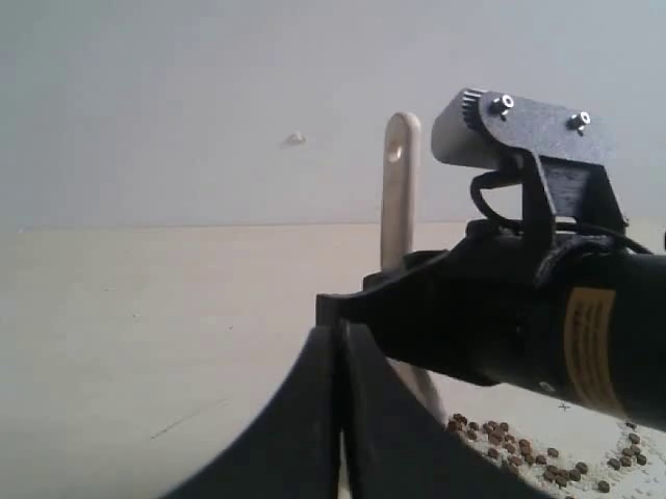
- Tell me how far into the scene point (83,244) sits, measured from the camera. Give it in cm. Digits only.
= 61
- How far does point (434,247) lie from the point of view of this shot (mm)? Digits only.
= 696
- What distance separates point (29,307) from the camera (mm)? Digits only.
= 490
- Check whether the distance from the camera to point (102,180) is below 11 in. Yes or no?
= no
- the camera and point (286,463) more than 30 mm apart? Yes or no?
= yes
